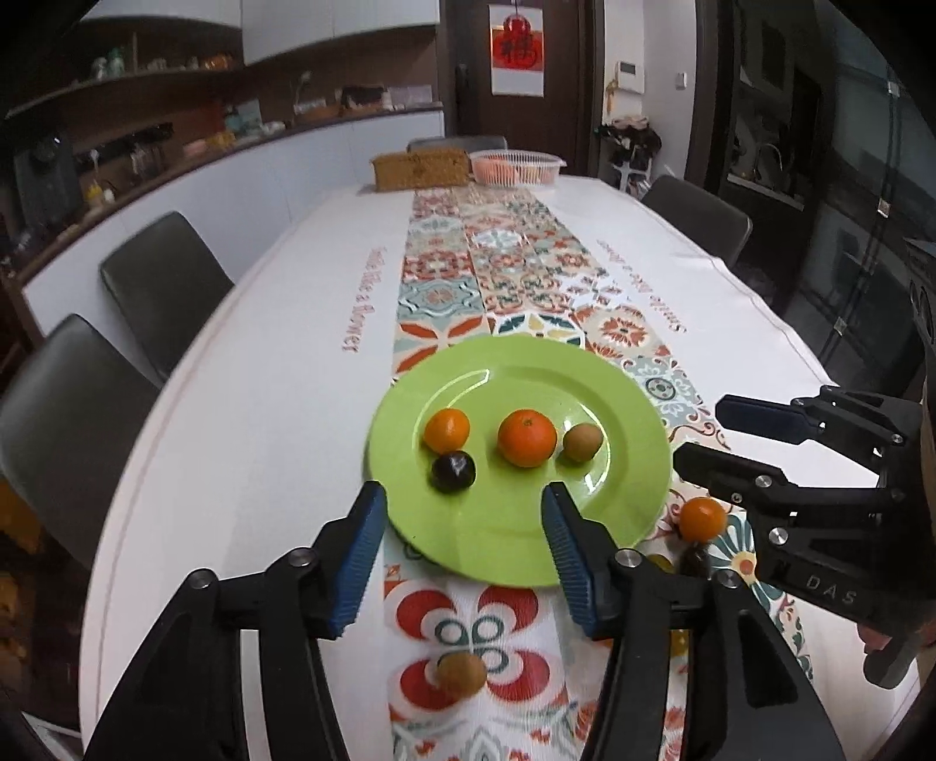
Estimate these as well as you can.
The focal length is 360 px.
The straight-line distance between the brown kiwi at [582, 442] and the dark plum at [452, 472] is 9.0 centimeters.
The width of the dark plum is 2.9 centimeters.
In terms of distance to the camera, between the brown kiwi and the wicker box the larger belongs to the wicker box.
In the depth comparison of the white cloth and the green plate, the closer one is the green plate.
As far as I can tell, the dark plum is 22.3 centimeters from the camera.
